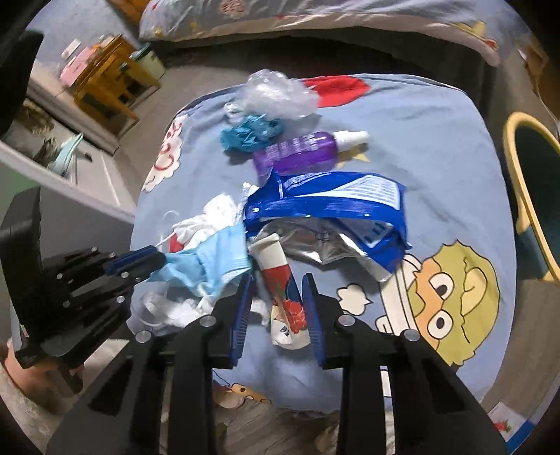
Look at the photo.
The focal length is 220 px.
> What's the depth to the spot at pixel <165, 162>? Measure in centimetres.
29.8 cm
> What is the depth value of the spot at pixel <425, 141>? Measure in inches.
7.5 in
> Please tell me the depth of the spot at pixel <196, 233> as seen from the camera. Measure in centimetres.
23.7 cm
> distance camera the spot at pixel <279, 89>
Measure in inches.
8.3 in
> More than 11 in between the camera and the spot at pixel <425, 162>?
no
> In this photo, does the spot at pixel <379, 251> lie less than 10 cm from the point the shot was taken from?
no
